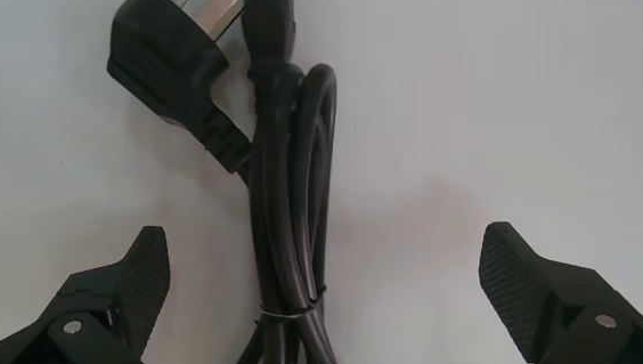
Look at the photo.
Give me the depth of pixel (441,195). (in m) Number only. 0.186
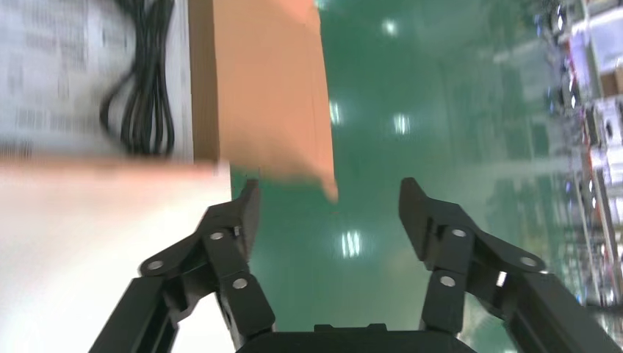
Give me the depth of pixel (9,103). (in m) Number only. 0.226
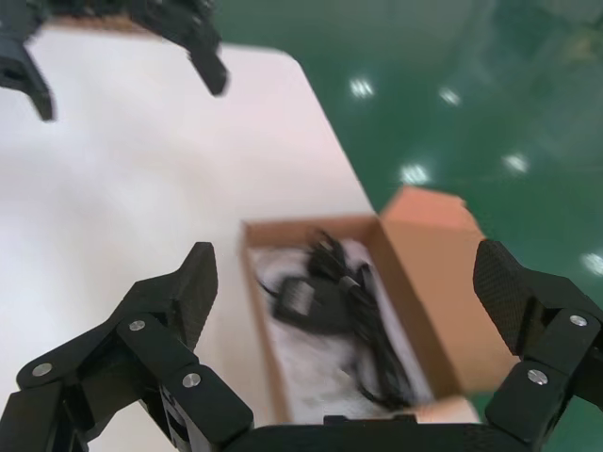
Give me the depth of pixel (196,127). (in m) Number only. 0.653
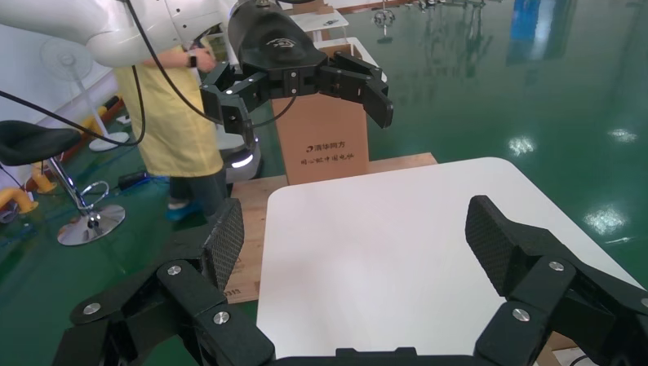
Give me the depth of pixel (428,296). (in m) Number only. 0.581
